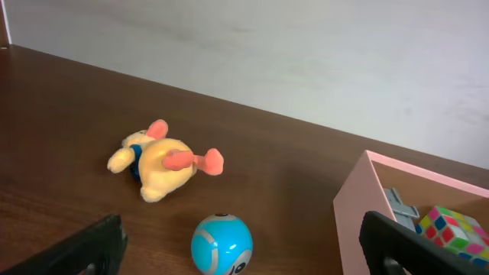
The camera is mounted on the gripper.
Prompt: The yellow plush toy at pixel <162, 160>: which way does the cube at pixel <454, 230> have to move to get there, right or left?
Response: left

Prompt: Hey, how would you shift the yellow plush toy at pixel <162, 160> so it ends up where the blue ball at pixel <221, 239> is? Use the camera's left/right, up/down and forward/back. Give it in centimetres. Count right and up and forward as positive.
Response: +7.2, -6.4, -6.0

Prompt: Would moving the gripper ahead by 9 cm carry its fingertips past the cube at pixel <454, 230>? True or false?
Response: False.

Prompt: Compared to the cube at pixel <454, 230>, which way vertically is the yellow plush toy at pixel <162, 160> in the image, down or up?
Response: up

